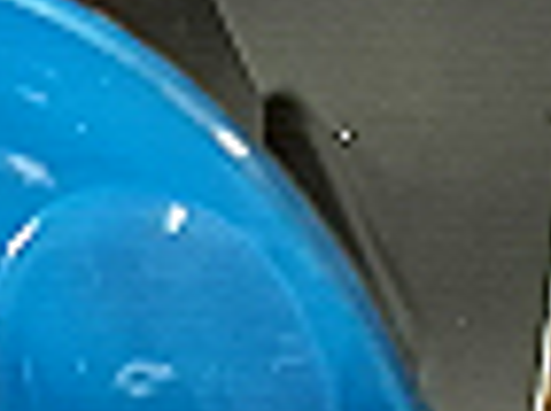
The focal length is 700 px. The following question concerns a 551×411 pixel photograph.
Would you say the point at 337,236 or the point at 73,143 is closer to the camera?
the point at 73,143

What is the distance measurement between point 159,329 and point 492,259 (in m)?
0.355

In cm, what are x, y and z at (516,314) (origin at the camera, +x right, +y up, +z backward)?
(16.1, -7.3, -47.9)

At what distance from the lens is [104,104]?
0.137m

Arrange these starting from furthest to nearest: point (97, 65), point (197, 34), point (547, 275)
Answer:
point (197, 34) → point (547, 275) → point (97, 65)

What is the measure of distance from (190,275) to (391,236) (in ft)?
1.196

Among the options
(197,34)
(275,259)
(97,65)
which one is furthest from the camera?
(197,34)

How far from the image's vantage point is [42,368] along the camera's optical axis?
190 millimetres

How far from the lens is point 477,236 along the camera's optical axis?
483mm

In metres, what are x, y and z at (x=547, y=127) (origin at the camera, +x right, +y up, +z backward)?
(0.172, 0.050, -0.447)

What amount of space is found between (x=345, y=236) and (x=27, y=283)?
0.364m

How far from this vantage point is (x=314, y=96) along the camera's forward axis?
0.522 metres

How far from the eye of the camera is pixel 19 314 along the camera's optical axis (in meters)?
0.192

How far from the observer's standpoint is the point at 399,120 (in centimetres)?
49.5

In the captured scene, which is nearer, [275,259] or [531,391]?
[275,259]

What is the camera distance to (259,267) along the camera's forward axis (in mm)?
159

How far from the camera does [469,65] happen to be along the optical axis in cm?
46.4

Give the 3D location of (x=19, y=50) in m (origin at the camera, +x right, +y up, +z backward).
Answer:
(-0.048, 0.029, -0.130)

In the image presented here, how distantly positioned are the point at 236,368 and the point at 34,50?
0.269 ft

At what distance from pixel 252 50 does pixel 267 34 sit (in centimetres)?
1.8

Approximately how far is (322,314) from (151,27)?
0.501 meters

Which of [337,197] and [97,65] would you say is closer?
[97,65]

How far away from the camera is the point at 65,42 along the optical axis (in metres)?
0.121
